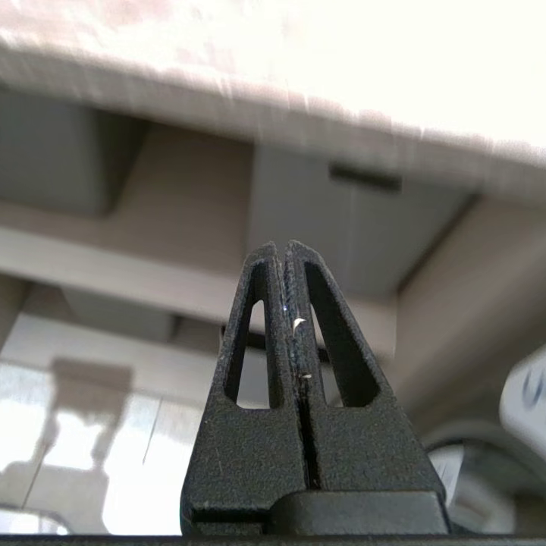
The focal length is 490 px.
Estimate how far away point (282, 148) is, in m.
0.503
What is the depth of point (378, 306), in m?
0.740
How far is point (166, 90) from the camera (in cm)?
33.1
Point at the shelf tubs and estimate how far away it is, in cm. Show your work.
Pixel: (353, 220)
Edges: (250, 206), (429, 247)
Span in the image = sqrt((429 - 250)^2 + (247 - 206)^2) = 184 px
Physical span: about 22.4 cm
Depth = focal length * physical span / span in the image = 490 * 22.4 / 184 = 59.7 cm
